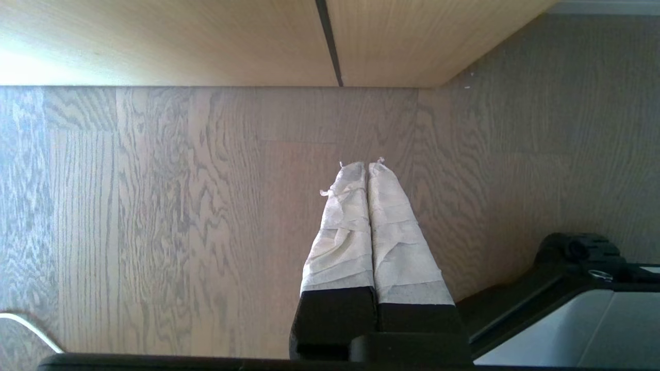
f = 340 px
<question>Camera distance of the dark groove at (x=330, y=41)? Report lengths in cm.</question>
<answer>Approx. 31.5 cm</answer>
<question>Measured from the camera, is the point at (x=187, y=72) farther than the point at (x=335, y=85)?</question>
<answer>No</answer>
<question>Between the point at (x=448, y=69) and the point at (x=203, y=182), which is at greater depth?</question>
<answer>The point at (x=203, y=182)</answer>
